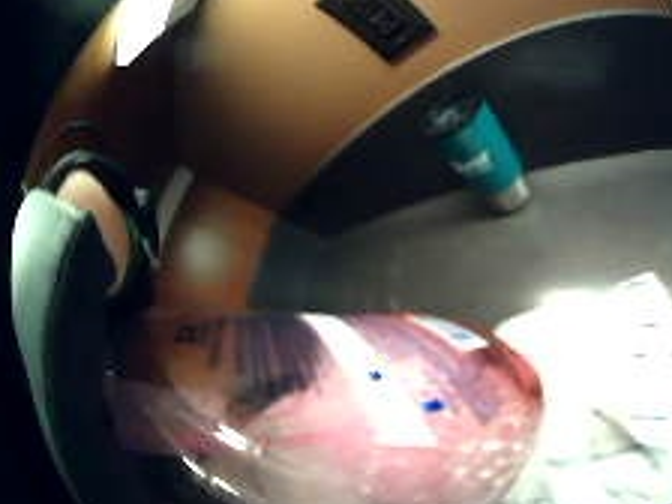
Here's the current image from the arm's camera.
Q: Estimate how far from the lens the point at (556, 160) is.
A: 24.7 cm
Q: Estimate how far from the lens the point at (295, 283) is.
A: 88.4 cm
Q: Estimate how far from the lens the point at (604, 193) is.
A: 17.7 cm
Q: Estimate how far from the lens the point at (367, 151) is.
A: 45.5 cm
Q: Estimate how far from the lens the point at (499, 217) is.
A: 33.2 cm
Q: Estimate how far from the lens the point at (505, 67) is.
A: 19.1 cm
